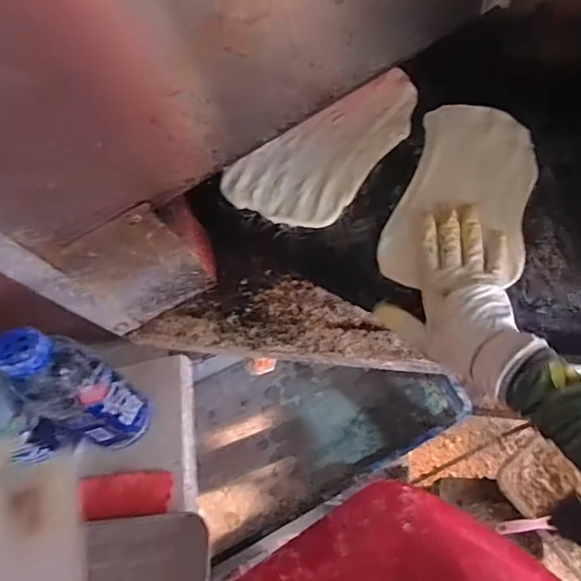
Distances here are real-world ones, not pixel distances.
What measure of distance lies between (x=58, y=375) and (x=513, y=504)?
2.983ft

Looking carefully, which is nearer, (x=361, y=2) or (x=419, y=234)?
(x=361, y=2)

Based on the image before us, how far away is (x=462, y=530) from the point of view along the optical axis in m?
0.54

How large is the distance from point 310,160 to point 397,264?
0.16 meters

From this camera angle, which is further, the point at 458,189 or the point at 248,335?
the point at 248,335

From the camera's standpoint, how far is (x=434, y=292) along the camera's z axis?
45.9 centimetres

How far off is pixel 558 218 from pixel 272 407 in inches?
23.56

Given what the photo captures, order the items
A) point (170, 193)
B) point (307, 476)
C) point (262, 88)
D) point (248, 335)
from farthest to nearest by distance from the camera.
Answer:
point (307, 476) > point (248, 335) > point (170, 193) > point (262, 88)

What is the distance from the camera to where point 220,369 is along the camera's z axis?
92.6 centimetres

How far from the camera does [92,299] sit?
53.0 cm

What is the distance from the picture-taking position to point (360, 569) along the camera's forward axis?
21.30 inches

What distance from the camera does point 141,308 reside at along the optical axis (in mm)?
586

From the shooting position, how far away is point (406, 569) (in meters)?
0.52

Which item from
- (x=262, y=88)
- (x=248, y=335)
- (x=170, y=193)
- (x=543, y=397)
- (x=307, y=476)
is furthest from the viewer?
(x=307, y=476)

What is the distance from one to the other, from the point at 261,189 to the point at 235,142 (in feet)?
0.34

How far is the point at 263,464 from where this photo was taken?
89.3cm

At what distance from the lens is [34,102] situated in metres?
0.34

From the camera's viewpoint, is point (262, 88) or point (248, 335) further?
point (248, 335)

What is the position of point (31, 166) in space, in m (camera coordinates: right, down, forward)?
(-0.164, -0.083, 0.373)

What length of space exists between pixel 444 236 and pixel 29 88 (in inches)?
13.91

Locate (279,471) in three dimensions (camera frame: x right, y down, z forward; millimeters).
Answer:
(-8, 297, 861)

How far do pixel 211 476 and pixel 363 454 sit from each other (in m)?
0.26

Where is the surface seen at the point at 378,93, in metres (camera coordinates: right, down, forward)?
(0.108, -0.233, 0.576)
